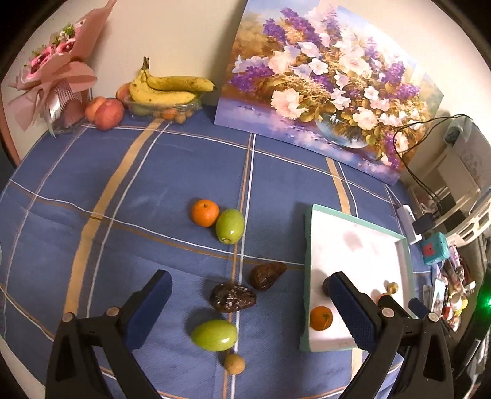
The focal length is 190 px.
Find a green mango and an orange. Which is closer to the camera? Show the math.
Green mango: pixel (215, 335), depth ~ 16.6 cm
Orange: pixel (205, 212), depth ~ 24.4 cm
Comparison: 16.6 < 24.4
Closer to the camera: green mango
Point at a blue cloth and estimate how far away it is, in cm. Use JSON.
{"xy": [145, 232], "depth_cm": 23.2}
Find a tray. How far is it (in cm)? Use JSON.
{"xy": [370, 254], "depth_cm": 31.4}
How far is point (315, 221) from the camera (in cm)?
31.6
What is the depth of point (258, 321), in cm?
21.2
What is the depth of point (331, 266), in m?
0.278
